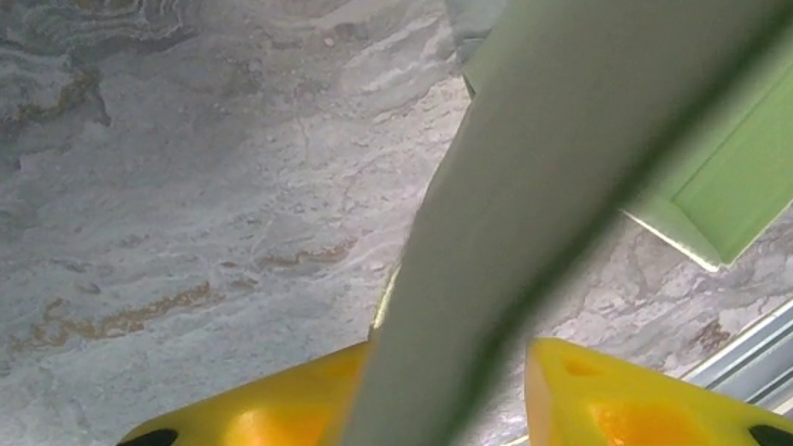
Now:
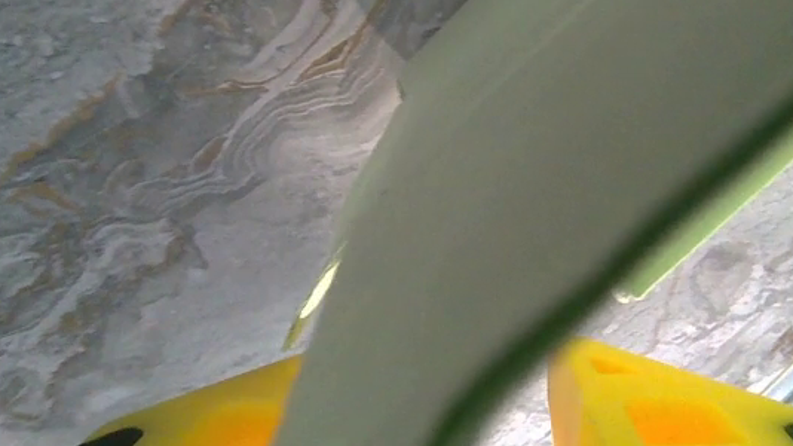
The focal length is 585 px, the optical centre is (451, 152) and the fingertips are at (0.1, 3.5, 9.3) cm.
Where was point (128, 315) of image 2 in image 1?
[3, 162]
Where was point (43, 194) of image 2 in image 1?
out of view
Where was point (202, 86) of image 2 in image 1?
out of view
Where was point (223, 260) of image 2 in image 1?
[128, 120]
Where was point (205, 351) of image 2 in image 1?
[90, 222]
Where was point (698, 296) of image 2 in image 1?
[633, 268]
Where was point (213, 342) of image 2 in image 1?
[100, 213]
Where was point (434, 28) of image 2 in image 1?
out of view
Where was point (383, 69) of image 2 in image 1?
out of view
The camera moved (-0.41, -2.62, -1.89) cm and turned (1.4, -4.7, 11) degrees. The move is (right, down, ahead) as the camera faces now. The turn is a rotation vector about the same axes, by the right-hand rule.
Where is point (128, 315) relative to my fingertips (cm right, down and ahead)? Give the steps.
Match in image 1: (3, 162)
Lens distortion: small
Corrected for the turn = (3, 162) rotated by (-1.4, 4.7, -11) degrees = (84, 252)
Shift in y = 252 - 315 = -63 px
Pixels from centre = 252 - 152 = 100 px
Depth = (focal length * move down - pixels from centre * move ahead) / shift = (585 * (-2.62) - 100 * (-1.89)) / (-63) = (-1532.7 - (-189)) / (-63) = -1343.7 / (-63) = 21.3 cm
Right of the camera ≈ -11.9 cm
Down from the camera ≈ 6.0 cm
From the fingertips = (right, down, depth) - fingertips = (-11.9, 6.0, 21.3) - (0.1, 3.5, 9.3) = (-12.0, 2.5, 12.0) cm
Between the fingers? no
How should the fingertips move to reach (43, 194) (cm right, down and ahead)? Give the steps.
Match in image 1: out of view, so can't triangulate
Depth by eye ≈ 18.7 cm
Right of the camera ≈ -13.2 cm
Down from the camera ≈ 1.3 cm
From the fingertips = (right, down, depth) - fingertips = (-13.2, 1.3, 18.7) - (0.1, 3.5, 9.3) = (-13.3, -2.2, 9.4) cm
Between the fingers? no
